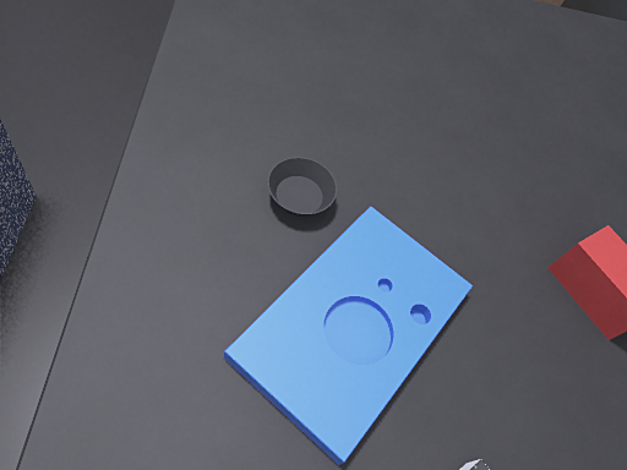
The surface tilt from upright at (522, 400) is 90°.
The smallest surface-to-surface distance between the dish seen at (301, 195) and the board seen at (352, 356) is 0.021 metres.
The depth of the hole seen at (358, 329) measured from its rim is 0.007 metres.
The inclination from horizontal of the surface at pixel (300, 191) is 0°.
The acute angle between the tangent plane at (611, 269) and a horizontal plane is 1°.
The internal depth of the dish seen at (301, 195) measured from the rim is 0.013 metres.
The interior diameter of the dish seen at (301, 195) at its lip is 0.050 metres.
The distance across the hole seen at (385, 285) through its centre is 0.010 metres.
